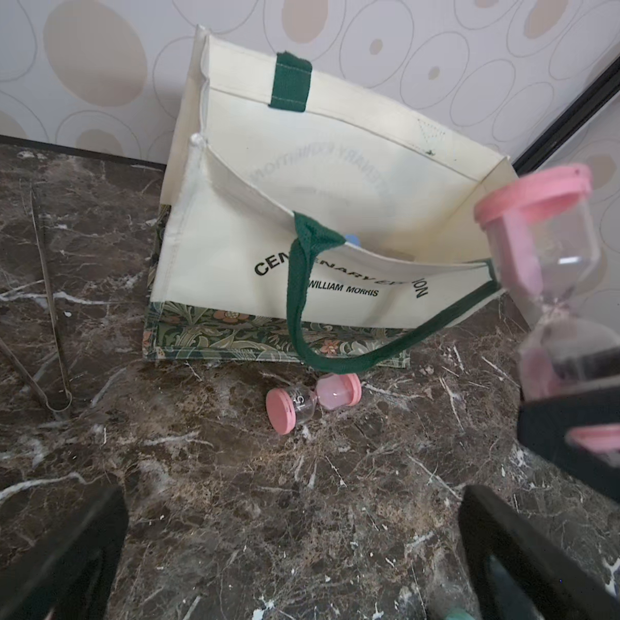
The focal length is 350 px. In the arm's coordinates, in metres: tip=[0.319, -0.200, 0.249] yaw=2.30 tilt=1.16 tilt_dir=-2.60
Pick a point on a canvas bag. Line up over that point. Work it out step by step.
Canvas bag: at (336, 177)
Where the gripper would land: (170, 561)
Error right in the picture ≈ 0.093 m
Error up in the picture ≈ 0.328 m
Picture right, in the arm's axes = (cos(yaw), sin(yaw)) = (cos(2.30), sin(2.30)) = (-0.666, 0.746)
Picture up, in the arm's axes = (-sin(yaw), cos(yaw)) = (-0.746, -0.666)
Move = error right * picture right + error up * picture up = 0.093 * (-0.666, 0.746) + 0.328 * (-0.746, -0.666) = (-0.307, -0.149) m
Target = tip + move = (0.319, -0.200) + (-0.307, -0.149) = (0.012, -0.349) m
Length of the move = sqrt((-0.307)^2 + (-0.149)^2) = 0.341 m
Lined up before the move (within 0.02 m)? 0.341 >= 0.02, so no
